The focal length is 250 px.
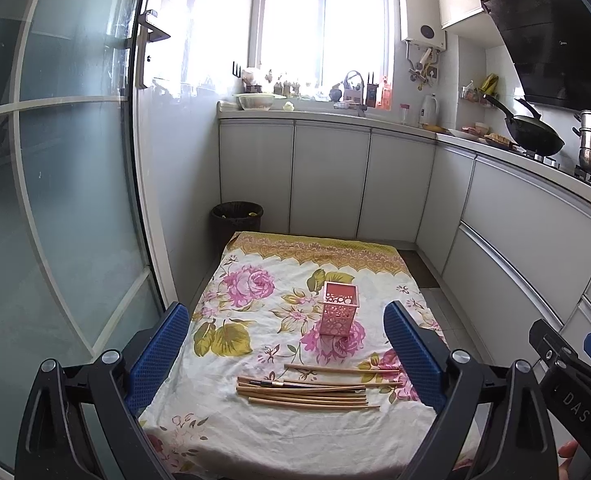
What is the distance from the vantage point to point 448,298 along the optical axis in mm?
1099

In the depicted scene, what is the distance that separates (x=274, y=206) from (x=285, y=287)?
31.16 inches

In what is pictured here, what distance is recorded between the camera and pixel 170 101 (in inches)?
26.59

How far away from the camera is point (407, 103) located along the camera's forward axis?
156.0 cm

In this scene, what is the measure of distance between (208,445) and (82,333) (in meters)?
0.261

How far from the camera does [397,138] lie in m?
1.214

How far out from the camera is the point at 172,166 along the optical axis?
786 mm

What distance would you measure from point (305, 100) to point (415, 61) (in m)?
0.922

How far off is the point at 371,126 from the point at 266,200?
0.708m

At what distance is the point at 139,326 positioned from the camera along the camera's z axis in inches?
17.84

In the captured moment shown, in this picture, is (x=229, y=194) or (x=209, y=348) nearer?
(x=209, y=348)

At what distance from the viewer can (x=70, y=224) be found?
0.251m

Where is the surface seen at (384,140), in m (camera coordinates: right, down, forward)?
(0.481, -0.530, 1.224)

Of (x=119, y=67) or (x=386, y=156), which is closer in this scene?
(x=119, y=67)

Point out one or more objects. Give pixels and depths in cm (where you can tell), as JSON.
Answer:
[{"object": "pink perforated utensil holder", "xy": [339, 307], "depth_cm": 50.8}, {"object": "frosted glass door", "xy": [62, 197]}, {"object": "dark waste bin", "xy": [237, 222], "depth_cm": 112.0}, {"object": "floral cloth", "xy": [246, 431], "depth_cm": 32.5}]

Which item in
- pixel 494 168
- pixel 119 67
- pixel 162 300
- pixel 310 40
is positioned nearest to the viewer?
pixel 119 67

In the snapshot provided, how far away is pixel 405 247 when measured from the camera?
1.541 m

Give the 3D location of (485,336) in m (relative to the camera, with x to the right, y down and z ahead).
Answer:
(0.759, 0.385, 0.742)
